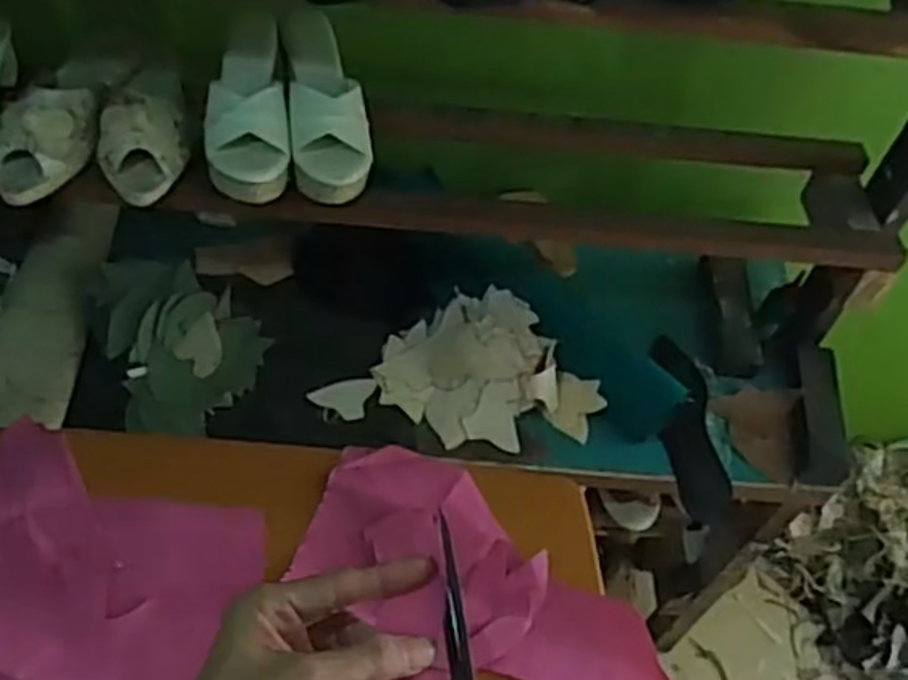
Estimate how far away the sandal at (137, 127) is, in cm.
95.9
